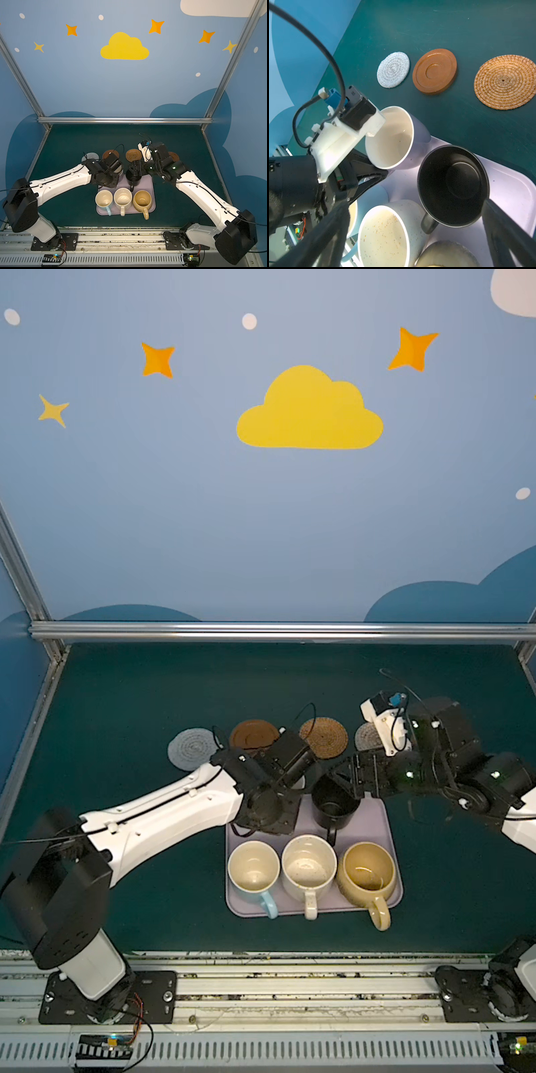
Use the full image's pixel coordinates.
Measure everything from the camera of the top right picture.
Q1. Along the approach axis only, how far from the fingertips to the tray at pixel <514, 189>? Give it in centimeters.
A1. The forward offset of the tray at pixel <514, 189> from the gripper's fingertips along the gripper's pointing direction is 10.3 cm.

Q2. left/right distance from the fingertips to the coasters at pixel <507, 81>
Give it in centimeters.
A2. In the left-right direction, the coasters at pixel <507, 81> is displaced from the claw by 18.3 cm right.

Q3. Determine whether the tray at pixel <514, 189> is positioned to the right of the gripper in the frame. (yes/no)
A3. yes

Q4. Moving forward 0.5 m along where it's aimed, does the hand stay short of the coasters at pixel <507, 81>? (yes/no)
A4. no

